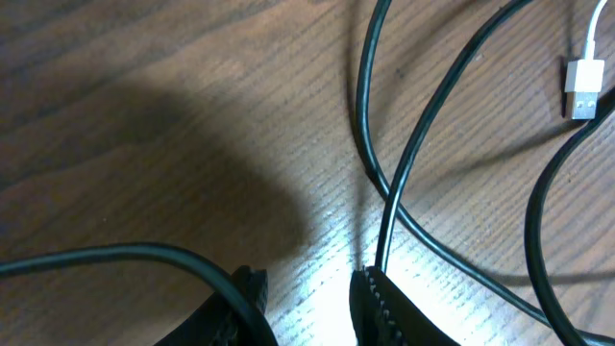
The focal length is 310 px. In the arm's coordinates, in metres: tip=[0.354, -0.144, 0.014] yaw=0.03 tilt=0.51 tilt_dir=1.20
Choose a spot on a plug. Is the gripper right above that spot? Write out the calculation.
Plug: at (586, 68)
Going straight down, the gripper lands at: (293, 262)
Gap right in the picture: about 0.135 m
Gap up in the picture: about 0.083 m
Picture right, in the arm's axes = (cos(yaw), sin(yaw)) = (cos(0.03), sin(0.03)) = (1.000, 0.030)
Picture up, in the arm's axes = (-sin(yaw), cos(yaw)) = (-0.030, 1.000)
Move = gap right * picture right + gap up * picture up = 0.135 * (1.000, 0.030) + 0.083 * (-0.030, 1.000) = (0.133, 0.087) m
New position = tip + move = (0.354, -0.144) + (0.133, 0.087) = (0.487, -0.057) m
Length of the move = sqrt(0.133^2 + 0.087^2) = 0.159 m
Lined up (within 0.02 m)? 0.159 >= 0.02, so no
